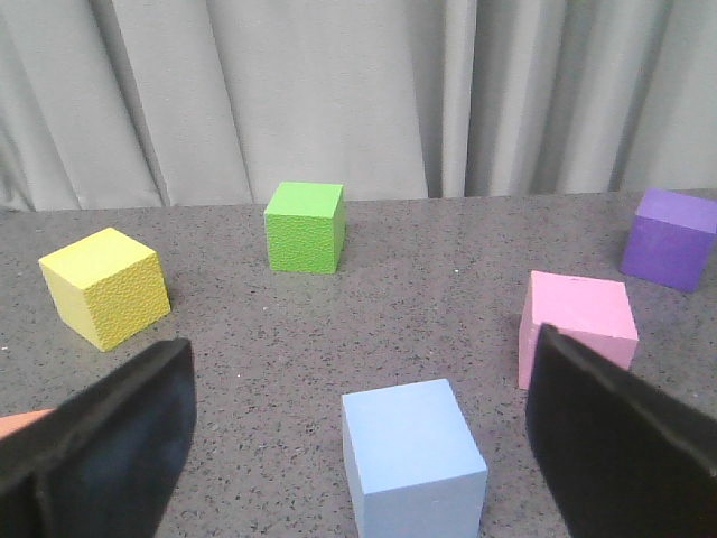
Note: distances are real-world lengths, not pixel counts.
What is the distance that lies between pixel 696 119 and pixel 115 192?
630 millimetres

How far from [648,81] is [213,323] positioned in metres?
0.521

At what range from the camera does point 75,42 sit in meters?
0.505

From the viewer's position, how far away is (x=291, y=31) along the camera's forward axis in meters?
0.528

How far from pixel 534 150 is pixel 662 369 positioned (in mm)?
311

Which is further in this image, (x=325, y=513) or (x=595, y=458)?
(x=325, y=513)

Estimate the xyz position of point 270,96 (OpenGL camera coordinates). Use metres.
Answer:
(-0.091, 0.150, -0.563)

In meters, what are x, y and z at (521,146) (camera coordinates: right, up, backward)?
(0.180, 0.109, -0.612)

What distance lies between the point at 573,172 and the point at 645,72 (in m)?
0.125

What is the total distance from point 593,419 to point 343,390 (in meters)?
0.310

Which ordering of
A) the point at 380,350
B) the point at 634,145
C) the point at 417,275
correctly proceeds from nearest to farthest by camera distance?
the point at 380,350
the point at 417,275
the point at 634,145

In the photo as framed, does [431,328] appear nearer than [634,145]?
Yes

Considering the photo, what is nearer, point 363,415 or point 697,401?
point 363,415

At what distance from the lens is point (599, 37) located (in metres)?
0.560

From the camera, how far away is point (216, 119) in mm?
547

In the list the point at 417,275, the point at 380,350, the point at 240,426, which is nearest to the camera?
the point at 240,426

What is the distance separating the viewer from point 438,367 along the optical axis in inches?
15.73

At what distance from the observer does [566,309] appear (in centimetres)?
35.9

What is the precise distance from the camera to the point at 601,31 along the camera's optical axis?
1.827ft

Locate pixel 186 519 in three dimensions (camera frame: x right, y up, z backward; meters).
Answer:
(-0.095, -0.152, -0.306)

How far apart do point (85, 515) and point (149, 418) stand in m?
0.017

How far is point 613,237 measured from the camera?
54.3 cm

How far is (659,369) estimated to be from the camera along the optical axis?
395 mm
